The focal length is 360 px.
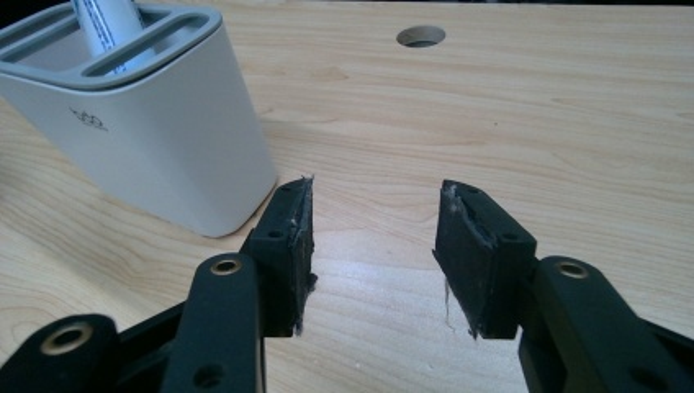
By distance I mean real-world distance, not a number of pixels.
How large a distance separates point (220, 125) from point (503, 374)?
17.8 centimetres

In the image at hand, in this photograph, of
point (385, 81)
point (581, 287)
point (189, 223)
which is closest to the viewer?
point (581, 287)

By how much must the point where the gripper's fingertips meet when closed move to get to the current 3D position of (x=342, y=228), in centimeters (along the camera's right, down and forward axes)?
(-1.1, 1.3, 10.5)

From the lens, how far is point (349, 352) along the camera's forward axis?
0.17 m

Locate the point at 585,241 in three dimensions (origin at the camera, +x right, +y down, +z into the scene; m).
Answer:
(0.127, 0.024, 0.188)

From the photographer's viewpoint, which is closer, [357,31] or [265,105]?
[265,105]

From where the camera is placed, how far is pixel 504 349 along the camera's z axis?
0.16m

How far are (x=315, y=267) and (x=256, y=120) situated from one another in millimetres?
94

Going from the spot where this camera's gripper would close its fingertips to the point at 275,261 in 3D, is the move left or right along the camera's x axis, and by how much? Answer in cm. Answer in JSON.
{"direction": "left", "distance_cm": 2.4}

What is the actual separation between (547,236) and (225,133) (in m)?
0.18

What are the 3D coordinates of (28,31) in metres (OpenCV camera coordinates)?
(-0.194, -0.100, 0.216)

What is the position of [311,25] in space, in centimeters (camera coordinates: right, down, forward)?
(-4.1, -20.1, 41.8)

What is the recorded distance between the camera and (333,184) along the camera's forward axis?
24.3cm

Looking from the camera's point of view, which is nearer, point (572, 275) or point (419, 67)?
point (572, 275)

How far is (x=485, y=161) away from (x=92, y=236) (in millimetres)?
274

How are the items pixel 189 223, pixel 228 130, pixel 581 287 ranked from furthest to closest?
pixel 189 223, pixel 228 130, pixel 581 287

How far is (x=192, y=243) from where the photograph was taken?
0.747ft

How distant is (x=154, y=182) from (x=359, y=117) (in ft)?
0.53

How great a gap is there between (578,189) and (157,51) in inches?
9.63

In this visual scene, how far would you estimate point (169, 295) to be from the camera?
0.20m

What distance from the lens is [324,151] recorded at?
10.48 inches

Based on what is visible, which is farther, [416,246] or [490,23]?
[490,23]

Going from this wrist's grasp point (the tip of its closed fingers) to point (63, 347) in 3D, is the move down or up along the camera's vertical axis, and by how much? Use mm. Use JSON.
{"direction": "down", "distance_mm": 16}

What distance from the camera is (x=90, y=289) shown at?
216 mm

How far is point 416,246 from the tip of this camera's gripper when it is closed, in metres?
0.10

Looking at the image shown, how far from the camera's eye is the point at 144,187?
20.4 cm

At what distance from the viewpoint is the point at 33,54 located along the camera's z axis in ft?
0.64
